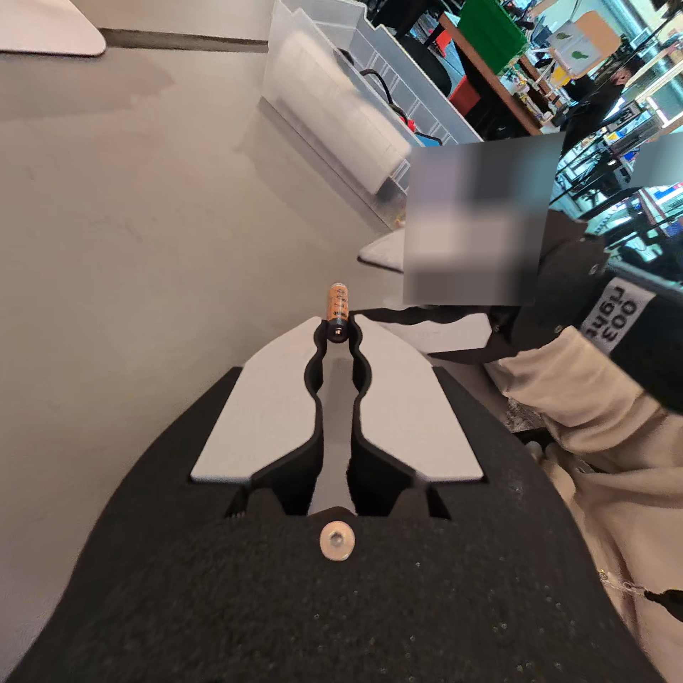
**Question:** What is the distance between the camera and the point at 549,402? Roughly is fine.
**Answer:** 33 cm

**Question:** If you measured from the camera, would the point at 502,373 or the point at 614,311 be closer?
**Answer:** the point at 614,311

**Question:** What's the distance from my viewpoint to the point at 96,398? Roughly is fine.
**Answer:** 17 cm

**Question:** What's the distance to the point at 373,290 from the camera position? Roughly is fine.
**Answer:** 33 cm

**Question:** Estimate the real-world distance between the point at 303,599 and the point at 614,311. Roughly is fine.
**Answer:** 21 cm

